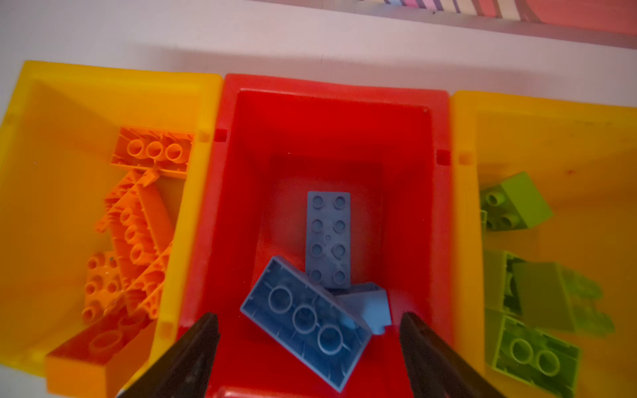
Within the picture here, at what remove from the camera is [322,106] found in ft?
0.410

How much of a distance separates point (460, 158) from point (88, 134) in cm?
24.4

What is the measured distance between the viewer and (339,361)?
0.112 metres

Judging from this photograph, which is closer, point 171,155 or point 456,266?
point 456,266

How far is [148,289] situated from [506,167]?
9.61 inches

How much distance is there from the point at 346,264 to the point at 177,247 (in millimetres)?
104

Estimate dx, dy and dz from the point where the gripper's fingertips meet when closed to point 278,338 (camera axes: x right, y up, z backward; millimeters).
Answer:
(-16, -15, -17)

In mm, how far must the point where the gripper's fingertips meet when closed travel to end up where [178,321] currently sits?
60

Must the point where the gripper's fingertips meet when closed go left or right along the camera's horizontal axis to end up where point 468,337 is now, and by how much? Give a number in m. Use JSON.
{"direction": "right", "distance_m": 0.068}

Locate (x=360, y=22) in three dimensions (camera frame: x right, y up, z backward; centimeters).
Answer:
(5.2, 16.4, -22.2)

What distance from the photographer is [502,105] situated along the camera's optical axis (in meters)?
0.114

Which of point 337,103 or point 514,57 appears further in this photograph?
point 514,57

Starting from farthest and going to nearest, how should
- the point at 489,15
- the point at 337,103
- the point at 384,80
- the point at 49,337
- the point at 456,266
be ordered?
the point at 489,15 > the point at 384,80 > the point at 49,337 > the point at 337,103 > the point at 456,266

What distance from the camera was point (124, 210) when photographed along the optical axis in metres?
0.157

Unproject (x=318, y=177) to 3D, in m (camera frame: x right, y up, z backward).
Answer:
(0.008, 0.017, -0.185)

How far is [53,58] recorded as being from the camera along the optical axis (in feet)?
0.739

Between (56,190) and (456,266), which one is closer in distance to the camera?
(456,266)

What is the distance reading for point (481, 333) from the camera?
9.5 centimetres

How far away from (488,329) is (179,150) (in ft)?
0.786

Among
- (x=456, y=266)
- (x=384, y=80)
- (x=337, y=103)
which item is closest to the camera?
(x=456, y=266)

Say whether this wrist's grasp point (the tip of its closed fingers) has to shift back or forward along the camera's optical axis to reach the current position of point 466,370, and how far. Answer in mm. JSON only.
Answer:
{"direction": "back", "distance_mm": 31}

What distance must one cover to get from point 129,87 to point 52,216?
104mm

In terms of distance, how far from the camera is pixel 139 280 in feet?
0.451

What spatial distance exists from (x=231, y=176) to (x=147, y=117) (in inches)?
3.51

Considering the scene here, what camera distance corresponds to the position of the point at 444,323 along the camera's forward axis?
0.097 m

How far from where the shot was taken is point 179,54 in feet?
0.726

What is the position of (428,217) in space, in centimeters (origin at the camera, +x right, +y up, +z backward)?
(5.9, -0.8, -10.9)
